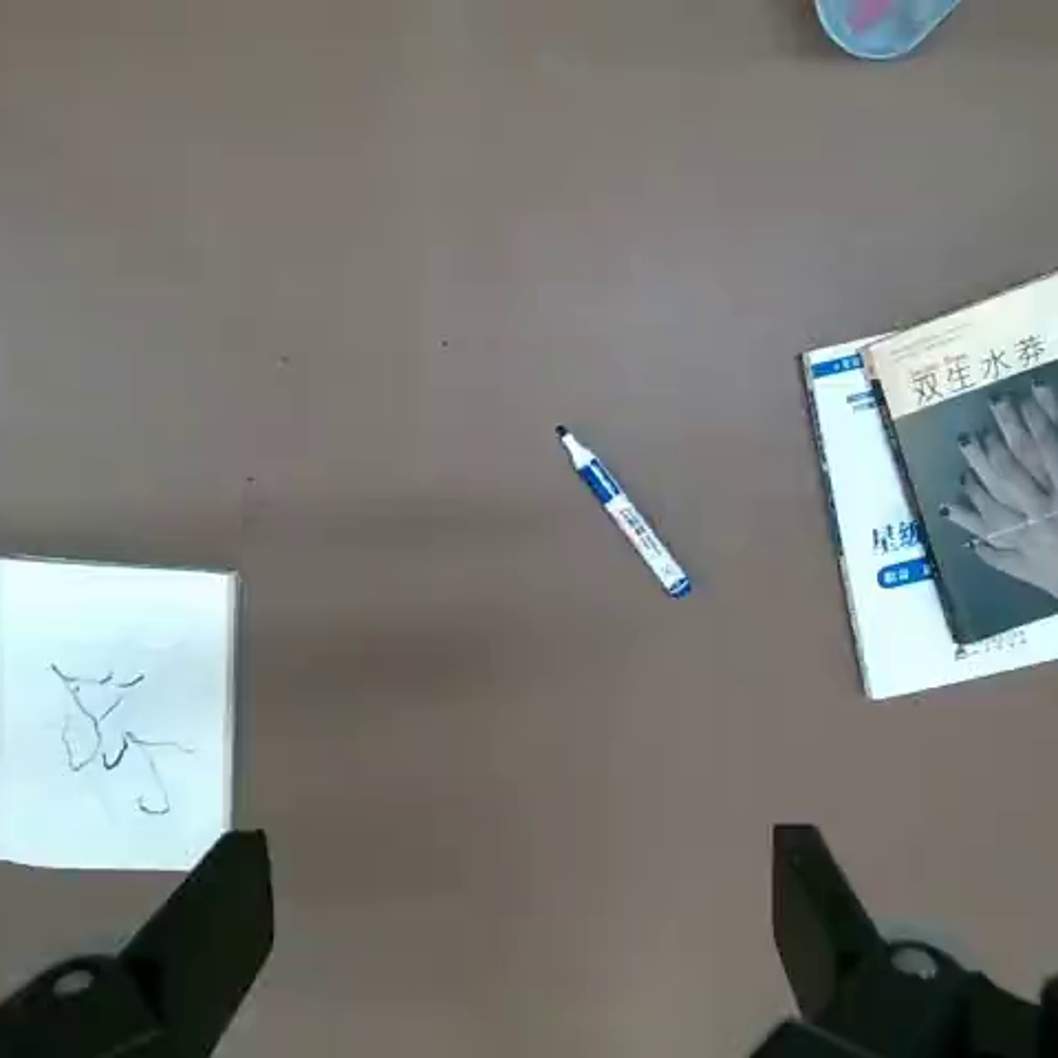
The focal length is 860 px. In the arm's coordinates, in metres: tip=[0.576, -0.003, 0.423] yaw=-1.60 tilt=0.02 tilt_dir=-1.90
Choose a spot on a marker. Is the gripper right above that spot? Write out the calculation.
Marker: at (622, 514)
Going straight down, the gripper lands at: (552, 539)
Offset right in the picture: about 0.046 m
Offset up in the picture: about 0.017 m
Picture right, in the arm's axes = (cos(yaw), sin(yaw)) = (cos(-1.60), sin(-1.60)) = (-0.029, -1.000)
Picture up, in the arm's axes = (-sin(yaw), cos(yaw)) = (1.000, -0.029)
Move = offset right * picture right + offset up * picture up = 0.046 * (-0.029, -1.000) + 0.017 * (1.000, -0.029) = (0.016, -0.046) m
Goal = tip + move = (0.576, -0.003) + (0.016, -0.046) = (0.592, -0.049) m
Distance to move = sqrt(0.016^2 + (-0.046)^2) = 0.049 m
Lined up (within 0.02 m)? 0.049 >= 0.02, so no
